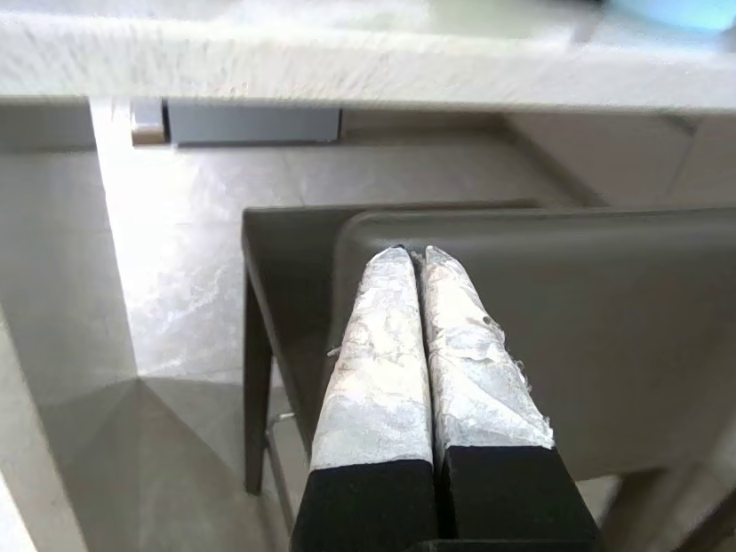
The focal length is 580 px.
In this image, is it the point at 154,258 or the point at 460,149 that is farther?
the point at 460,149

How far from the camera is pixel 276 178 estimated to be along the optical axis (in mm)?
2028

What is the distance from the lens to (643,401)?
1.399 feet

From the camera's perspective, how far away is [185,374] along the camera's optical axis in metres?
1.257

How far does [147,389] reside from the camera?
1211mm

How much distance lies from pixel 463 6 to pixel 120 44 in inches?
9.59

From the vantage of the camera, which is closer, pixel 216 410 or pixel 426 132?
pixel 216 410

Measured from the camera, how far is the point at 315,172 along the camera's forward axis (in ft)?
6.891

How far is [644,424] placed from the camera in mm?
450

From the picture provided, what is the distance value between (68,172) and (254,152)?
1.569 m

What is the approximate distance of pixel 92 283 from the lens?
0.754 meters

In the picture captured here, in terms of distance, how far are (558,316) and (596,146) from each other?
182.9 cm

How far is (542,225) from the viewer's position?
30.3cm

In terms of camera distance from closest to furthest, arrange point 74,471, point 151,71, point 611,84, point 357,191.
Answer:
point 151,71
point 611,84
point 74,471
point 357,191

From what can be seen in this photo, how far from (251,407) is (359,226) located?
676mm

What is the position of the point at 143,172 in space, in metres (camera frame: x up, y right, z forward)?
(0.346, -0.754, 1.944)

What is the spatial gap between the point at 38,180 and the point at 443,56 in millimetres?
370

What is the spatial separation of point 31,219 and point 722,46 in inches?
21.77

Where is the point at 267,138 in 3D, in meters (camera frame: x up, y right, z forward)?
(0.519, -0.379, 2.193)

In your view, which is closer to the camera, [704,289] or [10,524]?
[704,289]

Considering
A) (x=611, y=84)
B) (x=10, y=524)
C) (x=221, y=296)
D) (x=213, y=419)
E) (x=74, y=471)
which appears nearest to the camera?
(x=611, y=84)

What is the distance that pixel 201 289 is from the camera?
1502 millimetres

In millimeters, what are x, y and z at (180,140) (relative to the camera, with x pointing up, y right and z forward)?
(492, -676, 2098)
